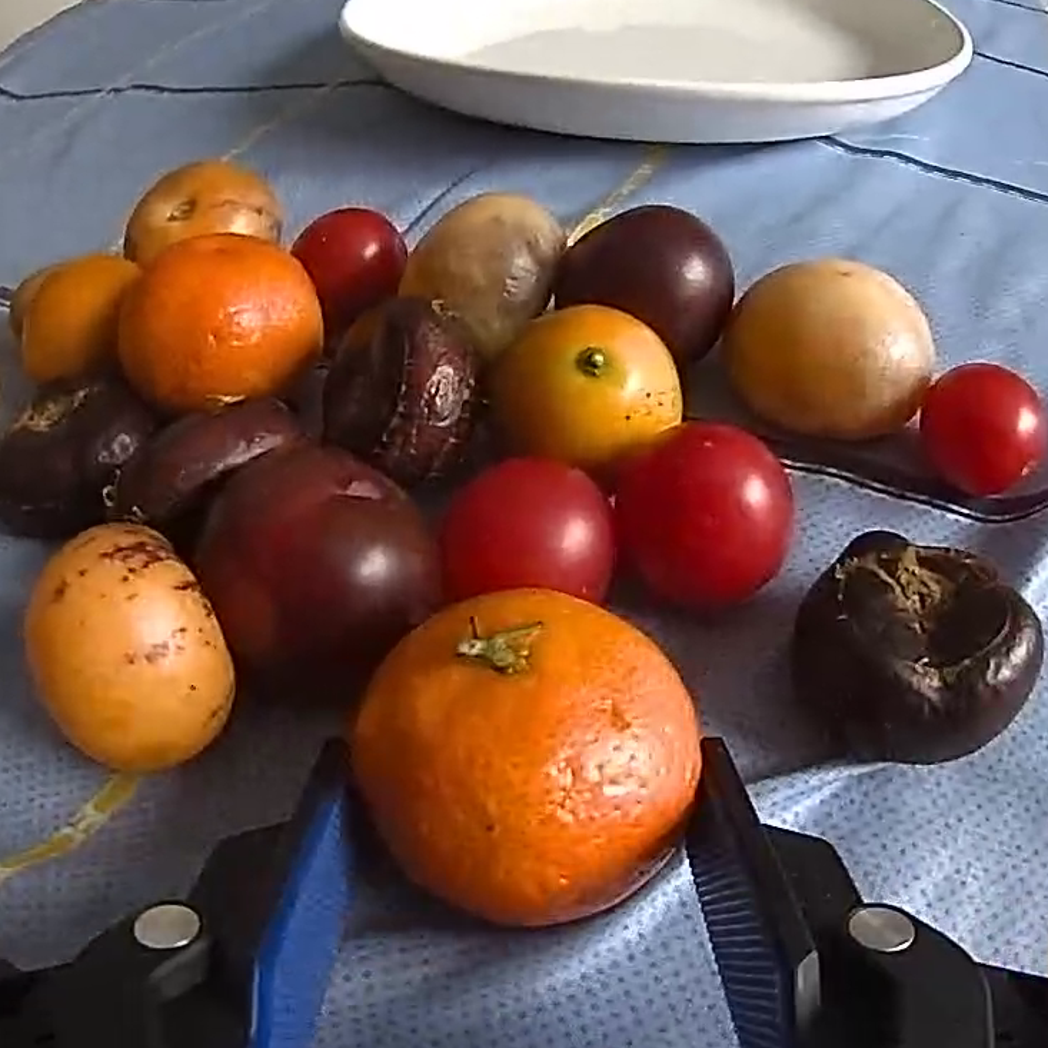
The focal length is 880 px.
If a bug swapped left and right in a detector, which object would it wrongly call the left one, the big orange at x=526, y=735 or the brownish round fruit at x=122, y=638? The big orange.
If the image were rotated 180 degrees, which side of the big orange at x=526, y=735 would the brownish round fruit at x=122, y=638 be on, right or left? Right.
